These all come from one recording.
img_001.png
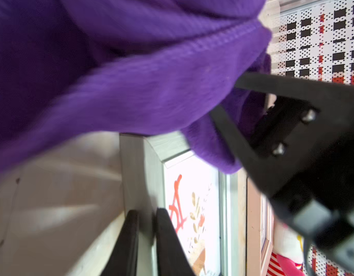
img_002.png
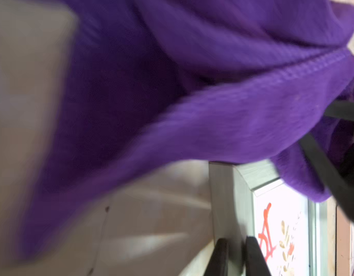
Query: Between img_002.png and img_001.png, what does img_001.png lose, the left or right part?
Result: left
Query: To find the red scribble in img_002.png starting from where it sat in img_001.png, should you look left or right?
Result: right
